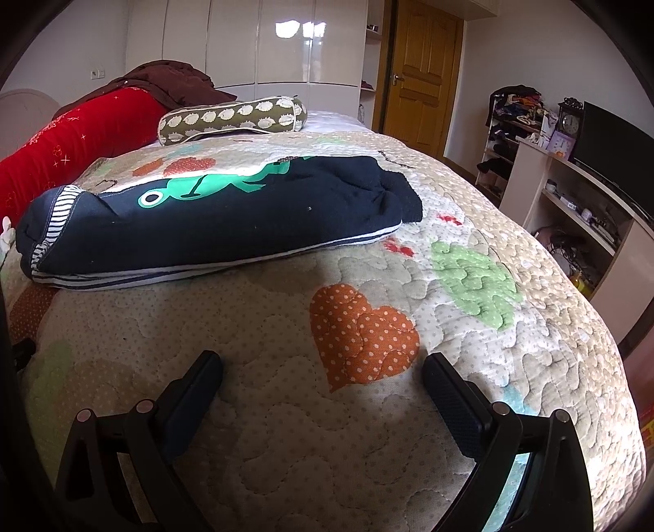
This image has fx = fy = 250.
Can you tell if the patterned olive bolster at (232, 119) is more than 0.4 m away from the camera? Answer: yes
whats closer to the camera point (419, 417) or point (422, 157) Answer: point (419, 417)
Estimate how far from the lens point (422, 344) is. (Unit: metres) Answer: 0.114
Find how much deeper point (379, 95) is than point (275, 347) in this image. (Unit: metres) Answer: 1.955
